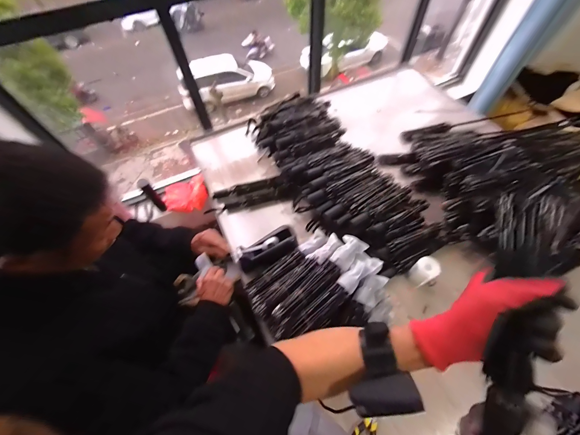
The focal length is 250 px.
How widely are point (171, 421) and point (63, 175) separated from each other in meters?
0.37

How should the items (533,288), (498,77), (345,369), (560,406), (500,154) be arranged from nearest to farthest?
1. (533,288)
2. (345,369)
3. (560,406)
4. (500,154)
5. (498,77)

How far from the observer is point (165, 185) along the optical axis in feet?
5.01

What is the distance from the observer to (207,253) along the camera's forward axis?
74.0cm

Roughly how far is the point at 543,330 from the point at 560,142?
103.6cm

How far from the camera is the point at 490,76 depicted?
5.400ft

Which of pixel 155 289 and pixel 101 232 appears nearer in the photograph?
pixel 101 232

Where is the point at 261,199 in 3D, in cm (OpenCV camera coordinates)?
(-10.6, -6.8, 94.2)

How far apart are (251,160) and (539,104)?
1991 millimetres

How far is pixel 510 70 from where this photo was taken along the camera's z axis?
4.985 feet

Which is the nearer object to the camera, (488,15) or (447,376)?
(447,376)

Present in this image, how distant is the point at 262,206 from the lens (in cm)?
96.3

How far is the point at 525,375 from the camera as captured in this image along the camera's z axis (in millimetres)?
245

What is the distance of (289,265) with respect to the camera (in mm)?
733

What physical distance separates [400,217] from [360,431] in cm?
58.1

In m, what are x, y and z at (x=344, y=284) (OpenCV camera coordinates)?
(0.130, 0.160, 0.608)

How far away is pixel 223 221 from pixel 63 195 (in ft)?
1.89

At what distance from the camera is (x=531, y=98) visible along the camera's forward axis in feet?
5.86

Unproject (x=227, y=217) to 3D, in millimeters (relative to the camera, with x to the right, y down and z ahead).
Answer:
(-234, 0, 954)

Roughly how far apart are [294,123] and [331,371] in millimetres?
867

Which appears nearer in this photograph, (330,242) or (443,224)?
(330,242)

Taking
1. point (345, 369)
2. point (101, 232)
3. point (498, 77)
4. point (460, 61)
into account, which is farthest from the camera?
point (460, 61)

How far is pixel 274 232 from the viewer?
79.1cm
